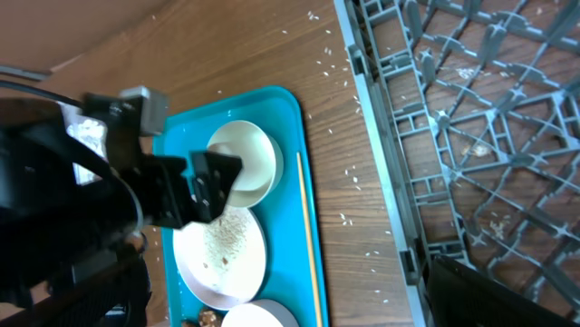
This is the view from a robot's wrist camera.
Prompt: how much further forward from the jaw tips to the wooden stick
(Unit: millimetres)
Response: About 284 millimetres

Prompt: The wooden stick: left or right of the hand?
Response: Right

